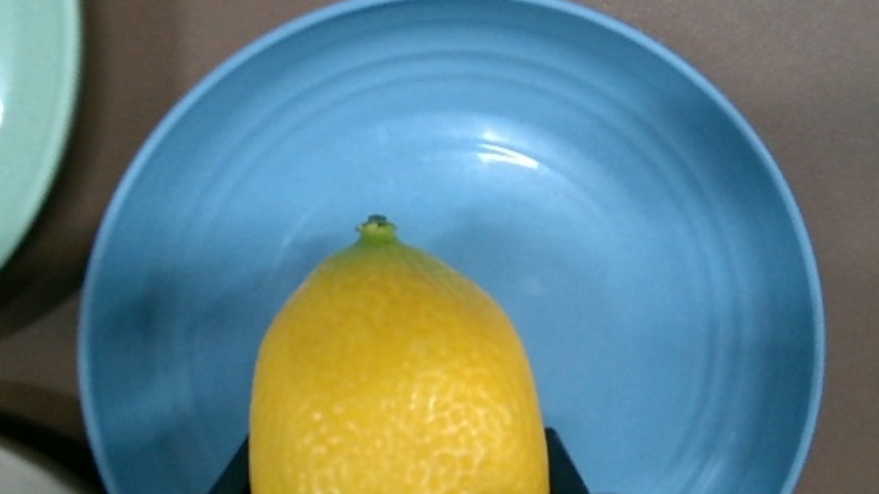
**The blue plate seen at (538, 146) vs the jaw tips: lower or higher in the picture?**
The blue plate seen at (538, 146) is higher in the picture.

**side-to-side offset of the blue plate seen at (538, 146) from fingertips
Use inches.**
Something like 1.4 in to the right.

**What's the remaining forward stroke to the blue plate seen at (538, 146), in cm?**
1.6 cm.

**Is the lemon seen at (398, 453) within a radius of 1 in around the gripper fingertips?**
No

